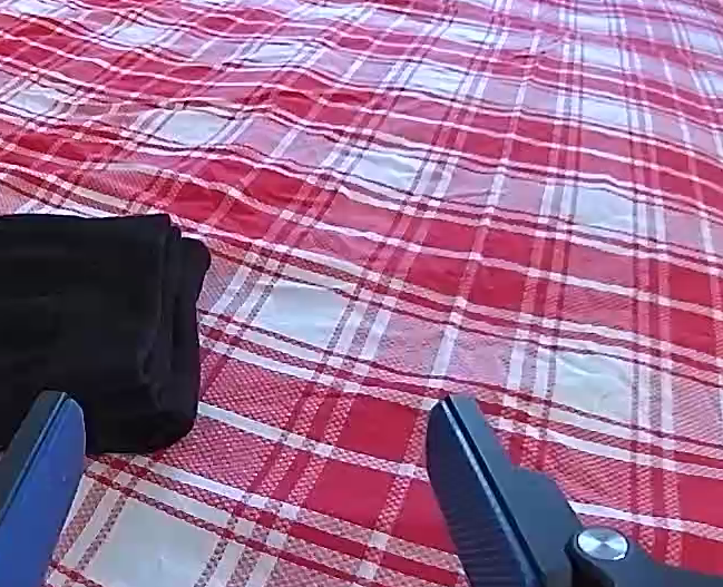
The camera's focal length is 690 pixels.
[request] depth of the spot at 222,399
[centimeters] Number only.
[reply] 32.8
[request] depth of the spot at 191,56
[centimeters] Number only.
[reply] 63.4
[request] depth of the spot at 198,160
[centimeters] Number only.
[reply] 48.3
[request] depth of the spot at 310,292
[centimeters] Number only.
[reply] 39.2
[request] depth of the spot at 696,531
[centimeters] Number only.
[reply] 27.5
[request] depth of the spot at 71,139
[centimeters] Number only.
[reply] 50.1
